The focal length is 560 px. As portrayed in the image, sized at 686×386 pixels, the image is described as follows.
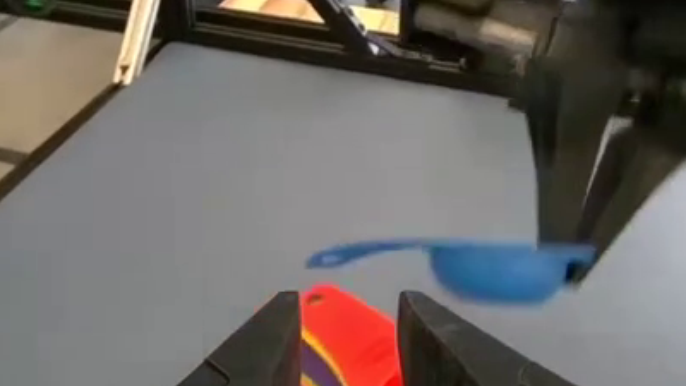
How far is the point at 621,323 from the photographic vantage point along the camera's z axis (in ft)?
1.295

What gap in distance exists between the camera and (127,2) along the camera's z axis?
825 mm

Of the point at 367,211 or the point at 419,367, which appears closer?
the point at 419,367

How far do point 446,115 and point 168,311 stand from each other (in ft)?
1.225

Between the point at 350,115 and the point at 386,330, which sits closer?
the point at 386,330

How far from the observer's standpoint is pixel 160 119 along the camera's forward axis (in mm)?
588

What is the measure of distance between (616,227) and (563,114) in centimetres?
4.9

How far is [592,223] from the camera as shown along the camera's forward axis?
217 mm

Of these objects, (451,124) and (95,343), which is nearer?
(95,343)

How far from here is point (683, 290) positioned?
424 mm

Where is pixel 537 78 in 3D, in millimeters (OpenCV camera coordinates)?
(71, -42, 214)

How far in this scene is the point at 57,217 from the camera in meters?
0.452

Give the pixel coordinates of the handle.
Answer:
(354,251)

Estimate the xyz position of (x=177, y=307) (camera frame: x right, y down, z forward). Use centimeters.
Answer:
(-11.6, 8.0, 38.1)

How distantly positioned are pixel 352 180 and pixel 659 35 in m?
0.338

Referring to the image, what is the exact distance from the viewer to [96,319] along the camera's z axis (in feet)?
1.205

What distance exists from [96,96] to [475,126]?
0.421m

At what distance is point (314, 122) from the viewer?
0.597 m
